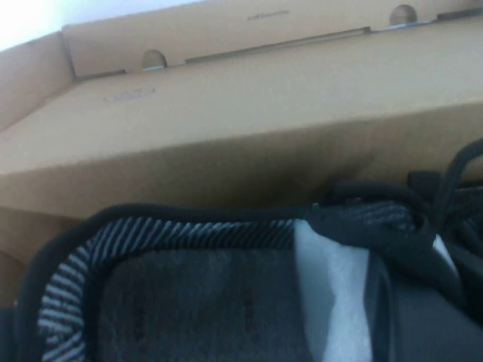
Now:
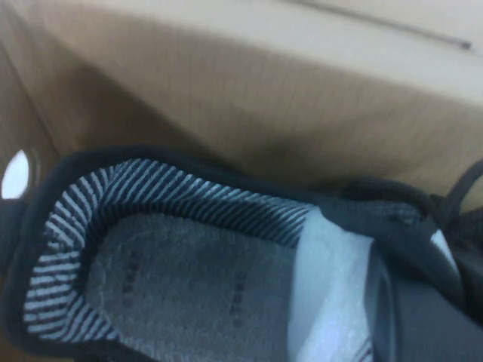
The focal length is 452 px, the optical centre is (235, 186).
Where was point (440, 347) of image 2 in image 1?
on the gripper
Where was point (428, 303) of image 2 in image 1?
on the gripper
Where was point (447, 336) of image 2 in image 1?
on the gripper
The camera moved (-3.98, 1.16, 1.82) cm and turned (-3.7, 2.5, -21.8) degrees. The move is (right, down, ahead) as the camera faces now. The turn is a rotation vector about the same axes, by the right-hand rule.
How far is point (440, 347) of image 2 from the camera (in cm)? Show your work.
Match in image 1: it moves with the camera, so can't triangulate
Depth by eye ≈ 7.0 cm
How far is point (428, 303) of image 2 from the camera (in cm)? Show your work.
Match in image 1: it moves with the camera, so can't triangulate
Depth by eye ≈ 8.4 cm
